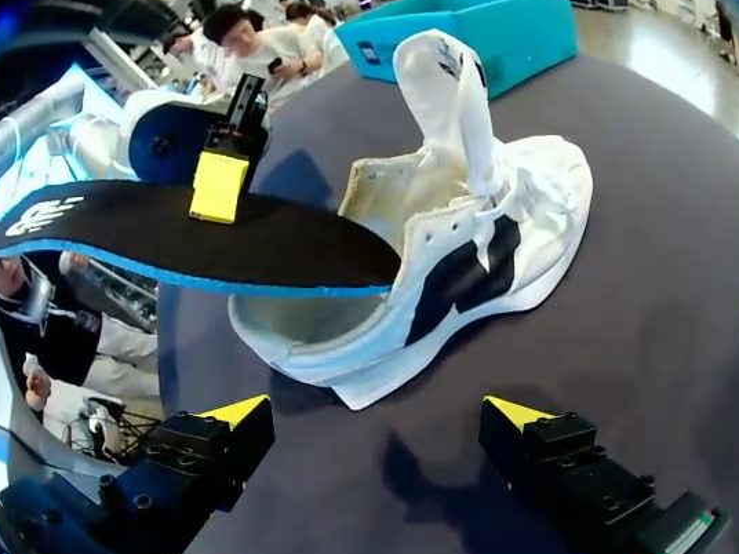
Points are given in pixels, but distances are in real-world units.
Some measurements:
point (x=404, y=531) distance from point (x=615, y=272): 25.3 cm
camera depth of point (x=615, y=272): 16.7 cm
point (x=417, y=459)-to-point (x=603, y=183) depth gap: 2.7 cm
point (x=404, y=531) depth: 14.7 cm
